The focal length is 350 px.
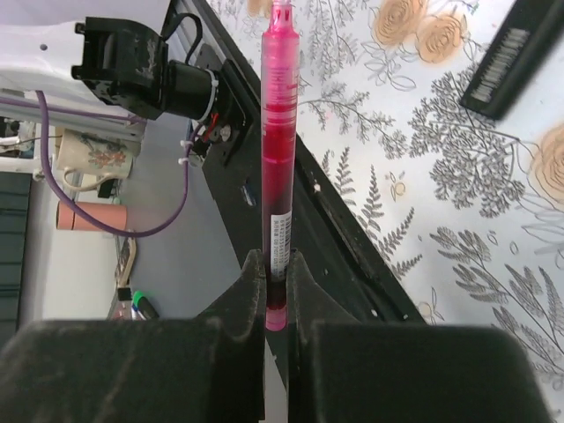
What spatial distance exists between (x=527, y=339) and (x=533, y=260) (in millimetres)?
36

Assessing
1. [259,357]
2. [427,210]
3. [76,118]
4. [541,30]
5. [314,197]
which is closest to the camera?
[259,357]

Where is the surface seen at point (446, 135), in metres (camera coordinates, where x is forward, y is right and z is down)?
(0.194, 0.092, -0.045)

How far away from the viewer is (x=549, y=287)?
0.150 m

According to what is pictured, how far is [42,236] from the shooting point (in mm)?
2205

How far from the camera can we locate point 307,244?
0.933 ft

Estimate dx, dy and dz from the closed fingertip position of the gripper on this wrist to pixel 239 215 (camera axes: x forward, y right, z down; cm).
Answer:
(22.3, -4.5, -1.9)

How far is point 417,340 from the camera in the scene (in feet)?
0.109

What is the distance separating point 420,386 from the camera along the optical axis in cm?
3.1

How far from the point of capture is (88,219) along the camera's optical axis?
0.383 metres

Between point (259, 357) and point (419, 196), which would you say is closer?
point (259, 357)

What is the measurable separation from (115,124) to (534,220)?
0.742 m

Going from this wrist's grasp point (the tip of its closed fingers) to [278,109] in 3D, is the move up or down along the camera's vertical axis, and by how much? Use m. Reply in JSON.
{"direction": "up", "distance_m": 0.047}

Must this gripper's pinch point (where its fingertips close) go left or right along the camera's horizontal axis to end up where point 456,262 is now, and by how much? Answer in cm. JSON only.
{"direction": "right", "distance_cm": 9.4}

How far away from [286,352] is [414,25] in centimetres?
25.7

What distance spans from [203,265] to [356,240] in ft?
0.813

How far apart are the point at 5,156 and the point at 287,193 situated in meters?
1.378

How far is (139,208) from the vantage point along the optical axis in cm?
70.0

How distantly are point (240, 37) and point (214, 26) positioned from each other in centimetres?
9.2

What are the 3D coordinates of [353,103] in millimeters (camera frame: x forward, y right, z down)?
(252, 52, -81)

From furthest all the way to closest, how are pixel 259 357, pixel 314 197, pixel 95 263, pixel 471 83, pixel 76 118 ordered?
pixel 95 263 > pixel 76 118 > pixel 314 197 > pixel 471 83 > pixel 259 357

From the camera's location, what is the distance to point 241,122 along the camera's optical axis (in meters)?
0.373

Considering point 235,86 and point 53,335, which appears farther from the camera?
point 235,86

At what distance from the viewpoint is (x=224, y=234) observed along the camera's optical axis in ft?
1.298

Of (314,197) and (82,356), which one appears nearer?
(82,356)

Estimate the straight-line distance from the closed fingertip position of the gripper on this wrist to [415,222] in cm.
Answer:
9.9

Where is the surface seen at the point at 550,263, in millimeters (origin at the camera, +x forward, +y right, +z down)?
(150, 118, 21)
